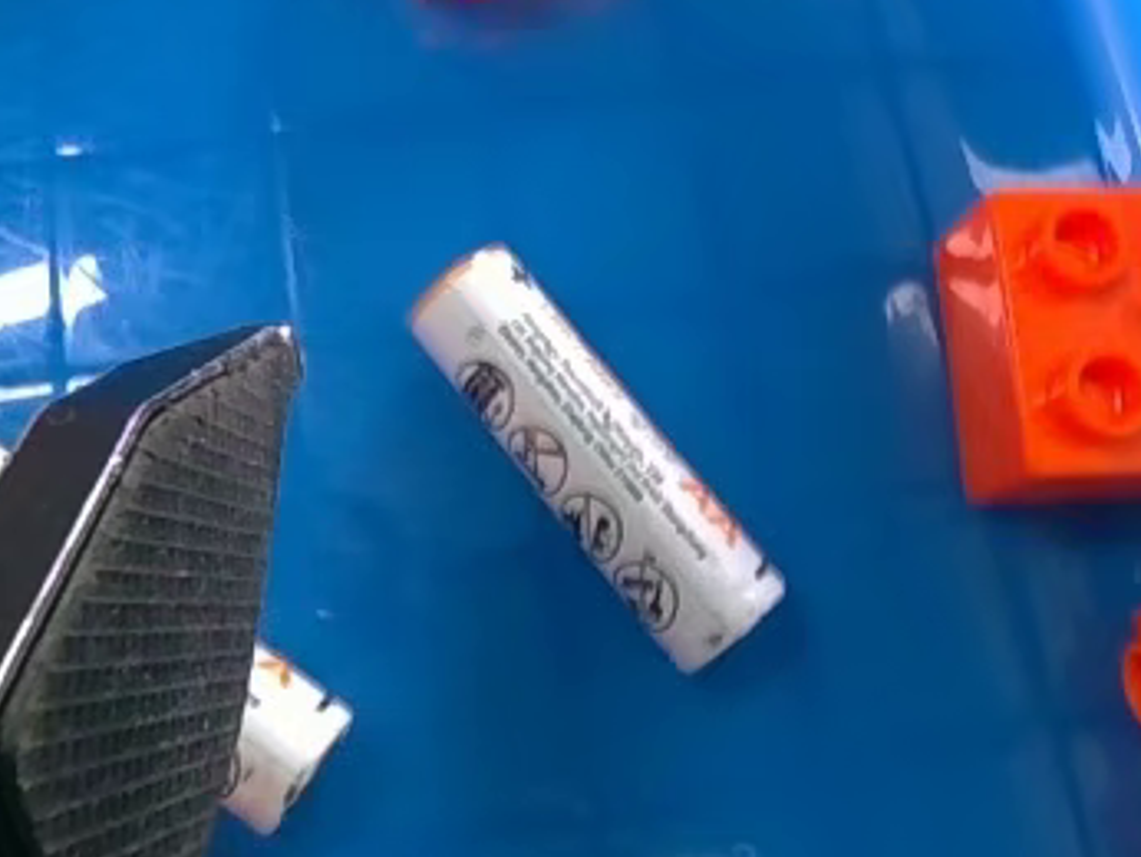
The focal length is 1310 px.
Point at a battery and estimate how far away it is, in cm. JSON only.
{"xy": [611, 476], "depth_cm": 12.3}
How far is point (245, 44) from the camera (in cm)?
14.8
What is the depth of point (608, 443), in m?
0.124
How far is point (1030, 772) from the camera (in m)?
0.125
